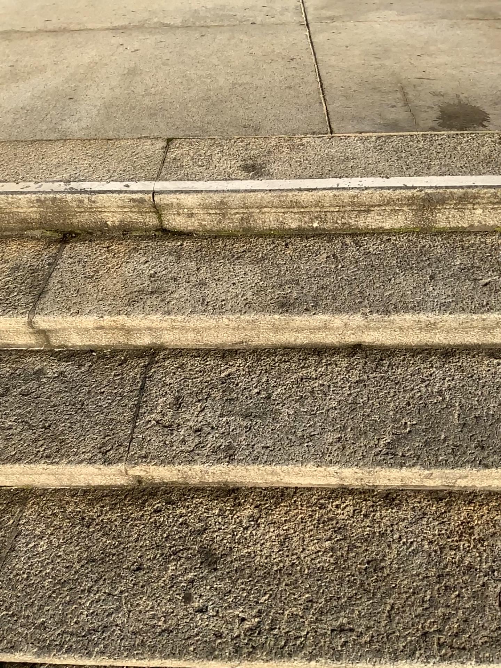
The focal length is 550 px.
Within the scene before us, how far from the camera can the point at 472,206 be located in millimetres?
1450

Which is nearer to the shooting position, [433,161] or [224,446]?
[224,446]

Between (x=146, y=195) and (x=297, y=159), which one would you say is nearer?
(x=146, y=195)

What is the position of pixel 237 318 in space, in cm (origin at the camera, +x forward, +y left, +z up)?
(125, 3, 2)

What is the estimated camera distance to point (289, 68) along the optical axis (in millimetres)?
2150

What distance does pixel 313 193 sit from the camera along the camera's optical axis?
140 centimetres

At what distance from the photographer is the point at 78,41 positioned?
2561mm

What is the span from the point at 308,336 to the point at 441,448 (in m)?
0.38

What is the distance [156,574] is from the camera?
1082 mm

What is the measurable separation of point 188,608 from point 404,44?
232 centimetres

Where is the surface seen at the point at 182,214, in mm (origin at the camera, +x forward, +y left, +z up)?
(1441, 174, 294)

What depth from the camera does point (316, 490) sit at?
1.21 m

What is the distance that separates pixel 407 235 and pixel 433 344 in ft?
1.05

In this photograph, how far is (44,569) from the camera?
3.60 ft

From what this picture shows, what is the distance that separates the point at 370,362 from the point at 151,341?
525 mm

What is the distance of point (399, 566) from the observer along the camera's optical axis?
1079mm

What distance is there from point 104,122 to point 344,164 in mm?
799

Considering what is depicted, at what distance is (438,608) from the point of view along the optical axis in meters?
1.02

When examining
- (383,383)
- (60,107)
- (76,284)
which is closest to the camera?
(383,383)

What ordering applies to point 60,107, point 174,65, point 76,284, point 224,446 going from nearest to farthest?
point 224,446
point 76,284
point 60,107
point 174,65

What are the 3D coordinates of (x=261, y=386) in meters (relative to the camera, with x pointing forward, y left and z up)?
(1.26, -0.03, -0.14)

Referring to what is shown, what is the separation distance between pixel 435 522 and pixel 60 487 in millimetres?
809
